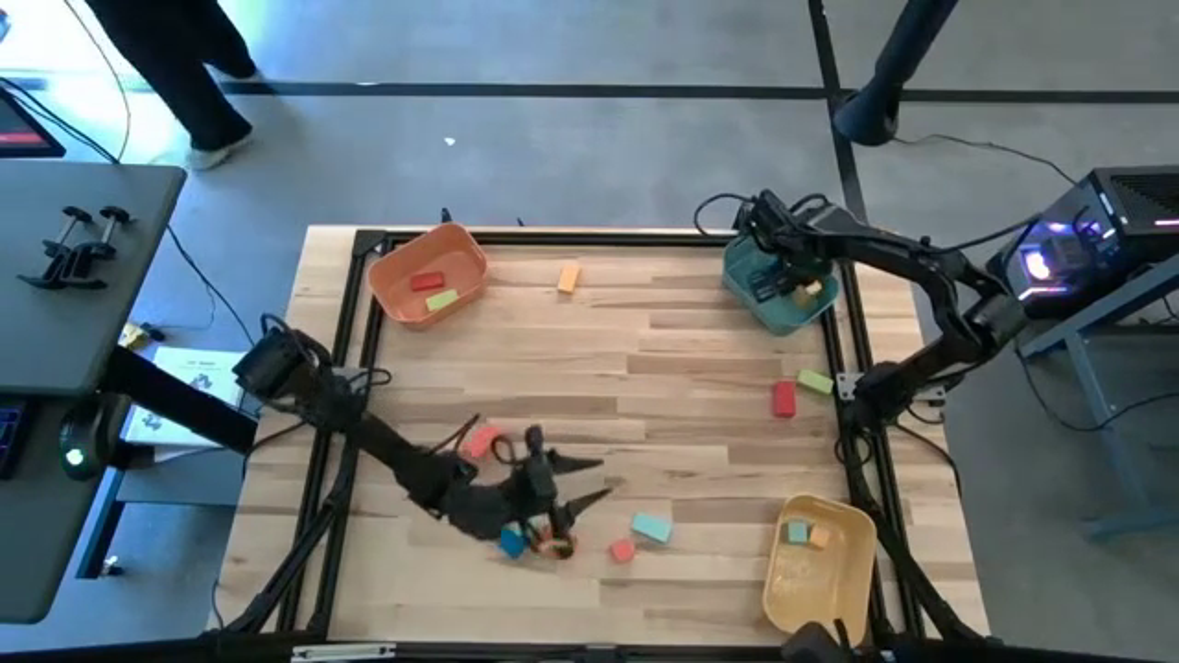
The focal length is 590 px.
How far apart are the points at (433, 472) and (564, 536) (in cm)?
18.9
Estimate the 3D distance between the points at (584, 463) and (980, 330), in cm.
51.7
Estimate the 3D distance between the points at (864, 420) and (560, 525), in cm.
52.2
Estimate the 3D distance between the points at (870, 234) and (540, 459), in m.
0.540
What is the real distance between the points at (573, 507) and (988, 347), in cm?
54.1
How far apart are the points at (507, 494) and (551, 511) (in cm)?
6.7
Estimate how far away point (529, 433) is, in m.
0.817
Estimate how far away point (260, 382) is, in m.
0.657
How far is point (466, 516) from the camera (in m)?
0.690
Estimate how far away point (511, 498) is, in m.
0.775
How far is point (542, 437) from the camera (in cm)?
81.5
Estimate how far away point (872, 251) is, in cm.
75.8
